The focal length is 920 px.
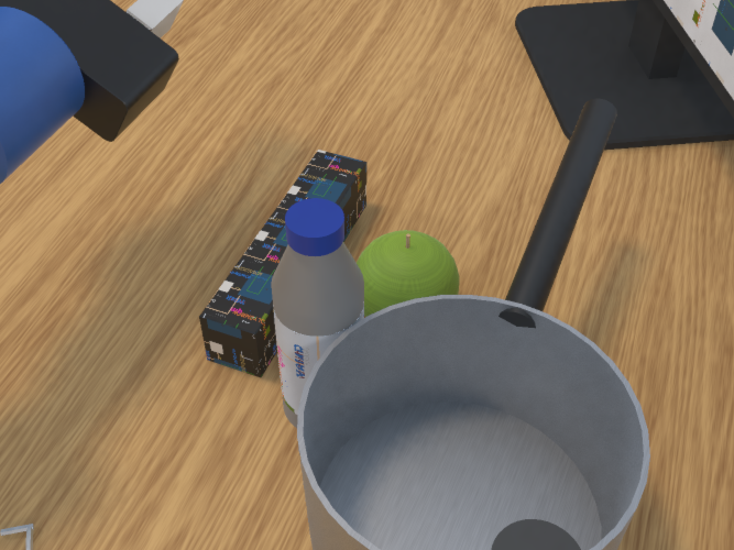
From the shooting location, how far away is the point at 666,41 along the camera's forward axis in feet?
2.571

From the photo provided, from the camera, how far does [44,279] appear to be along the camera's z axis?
2.124ft

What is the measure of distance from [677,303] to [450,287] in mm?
169

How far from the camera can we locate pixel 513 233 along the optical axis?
68.4 centimetres

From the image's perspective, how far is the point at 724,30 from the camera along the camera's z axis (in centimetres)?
65.0

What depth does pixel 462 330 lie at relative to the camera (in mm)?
525

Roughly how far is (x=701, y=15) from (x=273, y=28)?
0.398 metres

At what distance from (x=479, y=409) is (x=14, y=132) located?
0.311m

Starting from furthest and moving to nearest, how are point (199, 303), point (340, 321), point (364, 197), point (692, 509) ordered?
point (364, 197) > point (199, 303) > point (692, 509) > point (340, 321)

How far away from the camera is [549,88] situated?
80.0 cm

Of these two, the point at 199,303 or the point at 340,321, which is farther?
the point at 199,303

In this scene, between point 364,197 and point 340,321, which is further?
point 364,197

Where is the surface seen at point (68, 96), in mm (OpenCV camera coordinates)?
(-162, -97, 494)

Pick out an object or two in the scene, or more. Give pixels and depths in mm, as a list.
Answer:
- box (249, 286): 583 mm
- pot (477, 409): 566 mm
- monitor (675, 100): 787 mm
- bottle (313, 294): 474 mm

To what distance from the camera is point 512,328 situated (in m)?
0.515

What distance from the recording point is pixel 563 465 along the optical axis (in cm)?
53.8

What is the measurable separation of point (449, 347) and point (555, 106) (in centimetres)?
33.0

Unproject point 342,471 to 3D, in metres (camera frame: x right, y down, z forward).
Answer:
(-0.014, 0.114, 0.534)
